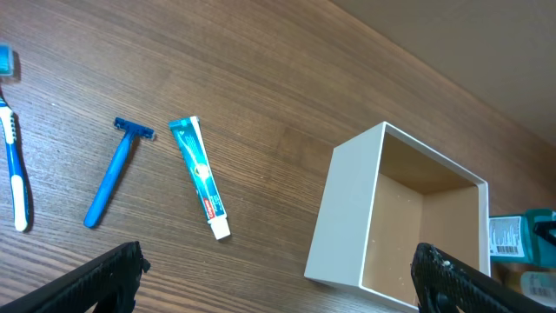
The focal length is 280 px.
camera to the blue razor seen at x=134, y=129 distance pls -> approximately 29.8 cm
Which direction, left or right, aligns the end effector with the container seen at x=404, y=199? -> right
Q: lateral offset of the blue razor seen at x=134, y=129 from the end effector's fingertips. -> 15.3 cm left
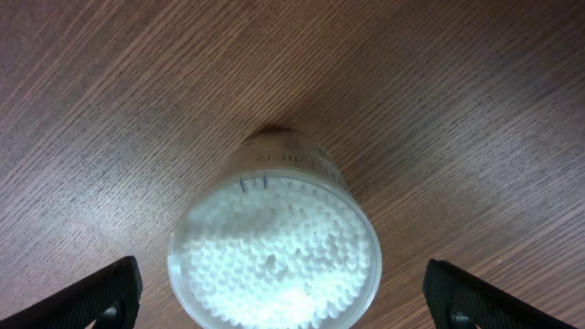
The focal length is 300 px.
camera to the container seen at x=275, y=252 distance pls -> approximately 11.4 cm
Q: lateral offset of the container from the end effector's fingertips. -> 0.5 cm left
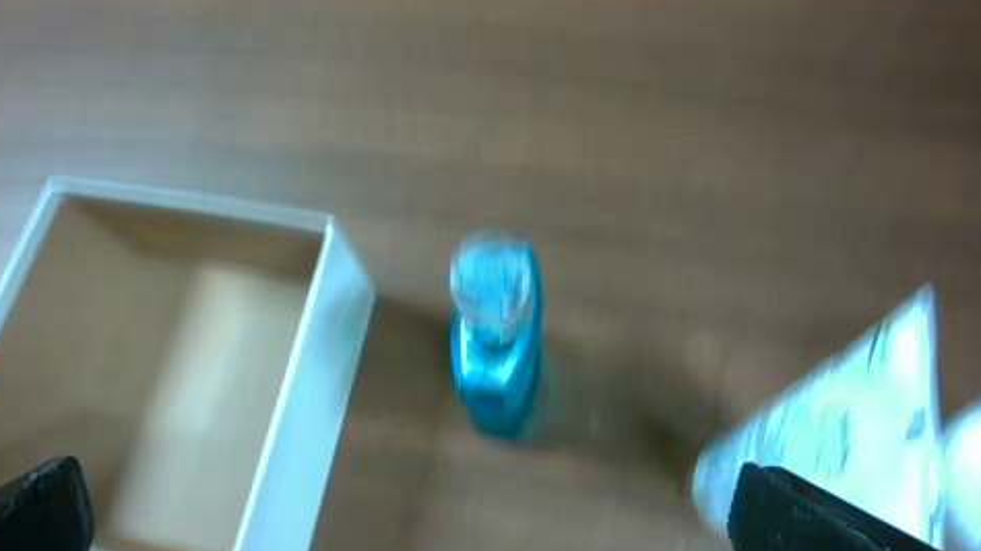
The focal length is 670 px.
camera to the container seen at x=160, y=360 distance pls -> approximately 45.1 cm
Q: lateral offset of the container seen at x=160, y=360 from the end effector's fingertips. -> 18.2 cm left
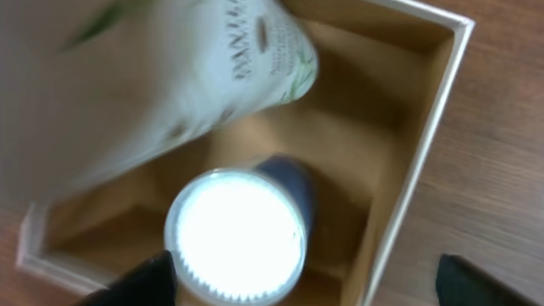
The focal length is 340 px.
camera to the container seen at x=356, y=130 distance pls -> approximately 24.8 cm
Q: lateral offset of the container seen at x=356, y=130 from the end effector's fingertips. -> 2.9 cm right
